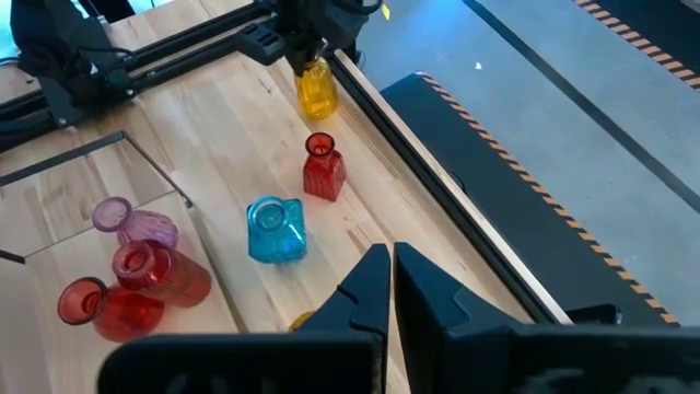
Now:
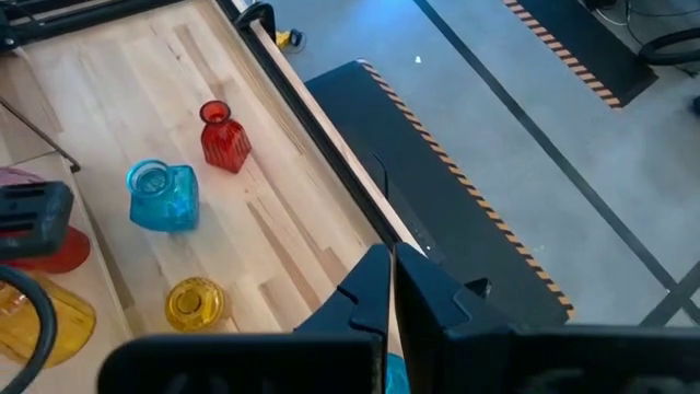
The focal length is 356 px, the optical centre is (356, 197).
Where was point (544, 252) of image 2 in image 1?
[637, 262]
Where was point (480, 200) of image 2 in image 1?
[558, 209]
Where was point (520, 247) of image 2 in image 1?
[608, 259]
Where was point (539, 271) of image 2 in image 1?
[634, 285]
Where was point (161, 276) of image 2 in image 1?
[272, 307]
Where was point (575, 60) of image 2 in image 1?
[657, 49]
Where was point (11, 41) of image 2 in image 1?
[131, 91]
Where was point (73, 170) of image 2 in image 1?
[188, 206]
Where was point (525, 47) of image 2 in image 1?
[594, 39]
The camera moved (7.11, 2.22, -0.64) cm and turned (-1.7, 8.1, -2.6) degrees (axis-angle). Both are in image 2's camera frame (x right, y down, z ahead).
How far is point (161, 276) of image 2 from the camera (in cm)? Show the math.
In image 1: (272, 307)
Lens distortion: small
With the camera's turn undone = (272, 307) rotated by (1.7, -8.1, 2.6) degrees = (213, 295)
Shift in x = 213 - 161 = 52 px
Pixels from centre = 213 - 356 = -143 px
Depth = (focal length * move right - pixels from centre * move ahead) / shift = (356 * 7.11 - (-143) * (-0.64)) / 52 = (2531.16 - 91.52) / 52 = 2439.64 / 52 = 46.9 cm
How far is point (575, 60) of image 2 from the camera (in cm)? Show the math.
In image 1: (657, 49)
Lens distortion: small
With the camera's turn undone = (657, 49) rotated by (1.7, -8.1, 2.6) degrees = (588, 64)
Shift in x = 588 - 575 = 13 px
Pixels from centre = 588 - 356 = 232 px
Depth = (focal length * move right - pixels from centre * move ahead) / shift = (356 * 7.11 - 232 * (-0.64)) / 13 = (2531.16 - (-148.48)) / 13 = 2679.64 / 13 = 206.1 cm
